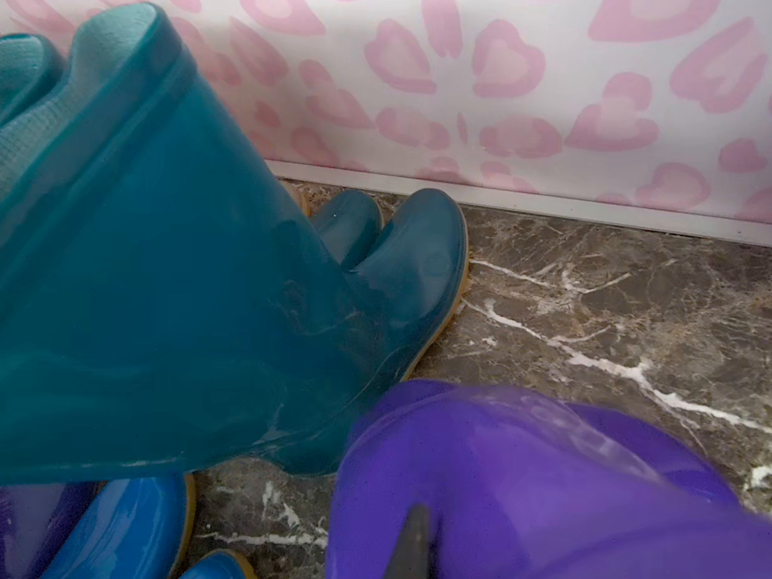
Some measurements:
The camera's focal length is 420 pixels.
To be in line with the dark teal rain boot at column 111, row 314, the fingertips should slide one hundred seventeen millimetres to the left.
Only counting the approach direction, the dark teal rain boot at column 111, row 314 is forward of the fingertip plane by sixty-two millimetres.
